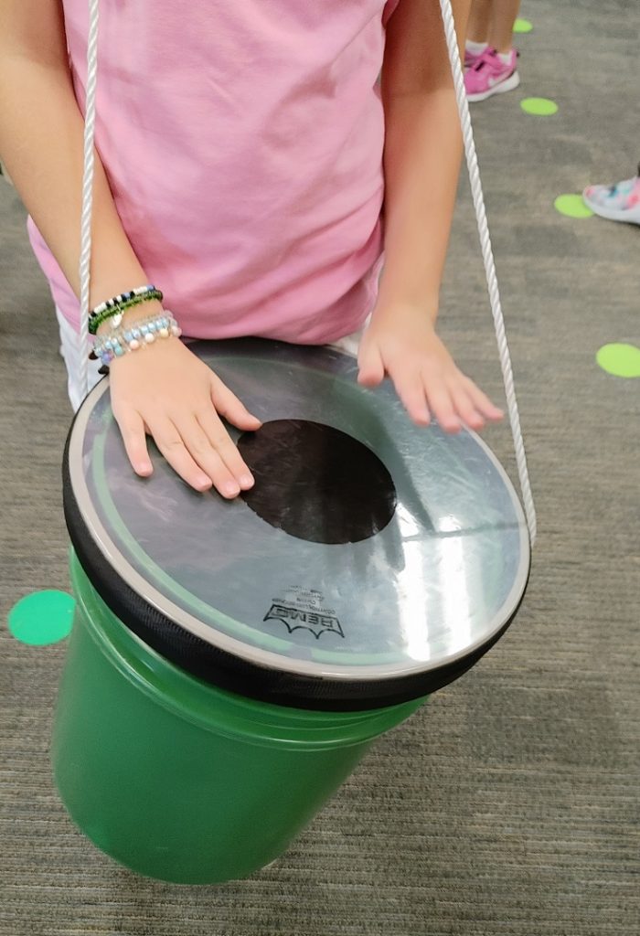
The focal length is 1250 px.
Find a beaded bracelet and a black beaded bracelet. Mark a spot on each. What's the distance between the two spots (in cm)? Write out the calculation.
Beaded bracelet: pixel (134, 337), depth: about 86.2 cm
Black beaded bracelet: pixel (121, 305), depth: about 86.6 cm
Difference in the image plane: about 2.5 cm
Depth difference = 86.6 - 86.2 = 0.4 cm
Total distance = sqrt(difference in the image plane^2 + depth difference^2) = sqrt(2.5^2 + 0.4^2) = 2.5 cm
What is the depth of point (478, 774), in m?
1.272
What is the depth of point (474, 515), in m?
0.893
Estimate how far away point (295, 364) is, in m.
0.968
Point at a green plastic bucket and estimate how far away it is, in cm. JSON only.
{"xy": [266, 611], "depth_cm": 79.3}
